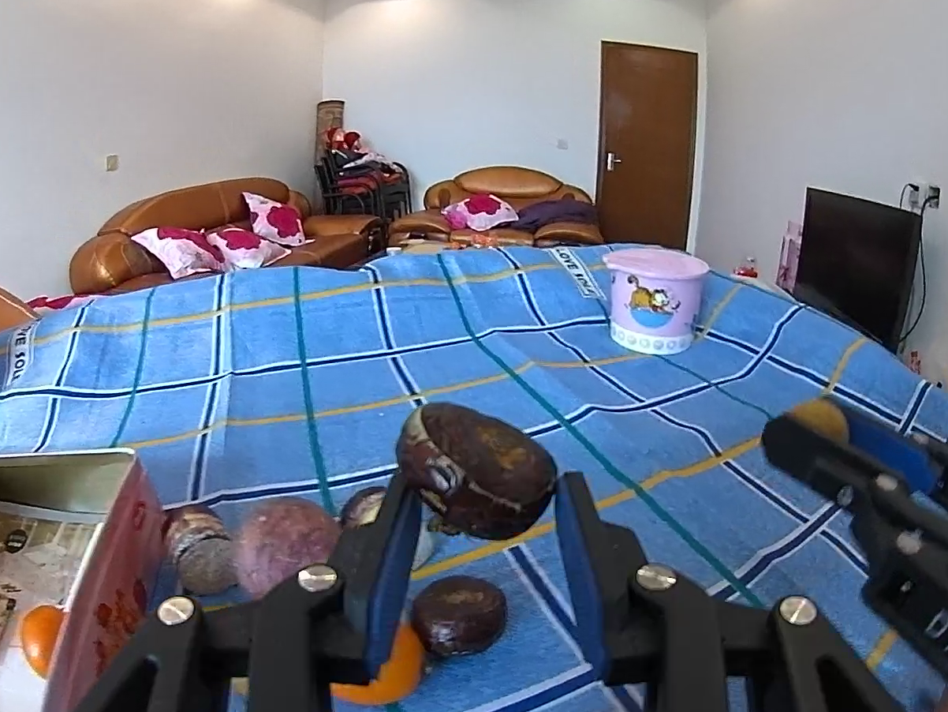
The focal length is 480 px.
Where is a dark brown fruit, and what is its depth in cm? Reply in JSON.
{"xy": [475, 469], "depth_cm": 10.3}
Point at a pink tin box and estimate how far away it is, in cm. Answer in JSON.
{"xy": [99, 583], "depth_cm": 12.6}
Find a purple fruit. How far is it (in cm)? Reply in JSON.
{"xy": [285, 548], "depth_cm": 16.0}
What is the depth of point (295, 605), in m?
0.07
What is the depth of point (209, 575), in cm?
17.0
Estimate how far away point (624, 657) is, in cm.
6.4
